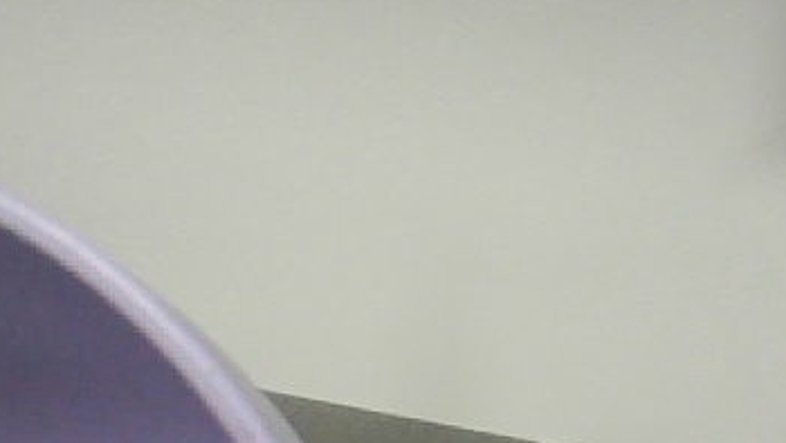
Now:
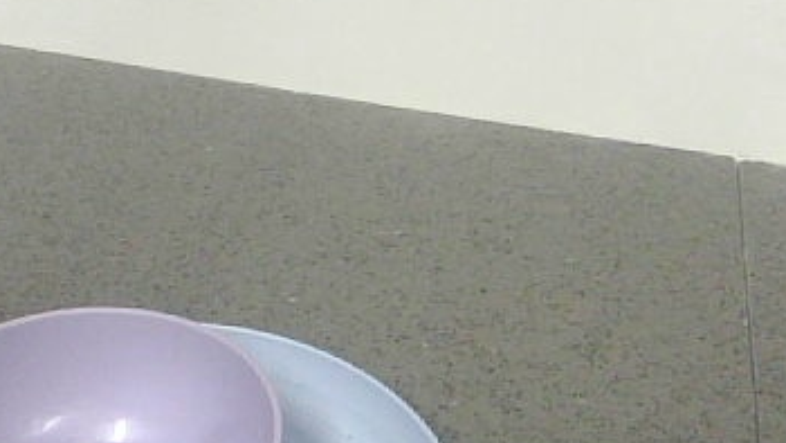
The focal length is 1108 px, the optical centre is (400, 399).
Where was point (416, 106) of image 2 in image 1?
out of view
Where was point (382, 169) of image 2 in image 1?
out of view
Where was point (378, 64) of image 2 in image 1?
[540, 413]
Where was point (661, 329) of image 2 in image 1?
out of view
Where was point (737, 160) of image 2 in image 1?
out of view
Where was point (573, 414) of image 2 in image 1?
out of view
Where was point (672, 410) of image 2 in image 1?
out of view
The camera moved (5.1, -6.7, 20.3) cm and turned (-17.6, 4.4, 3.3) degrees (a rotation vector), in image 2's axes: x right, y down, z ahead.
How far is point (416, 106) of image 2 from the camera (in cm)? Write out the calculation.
In image 1: out of view, so can't triangulate
Depth ≈ 67.8 cm
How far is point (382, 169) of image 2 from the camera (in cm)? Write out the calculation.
In image 1: out of view, so can't triangulate
Depth ≈ 62.0 cm
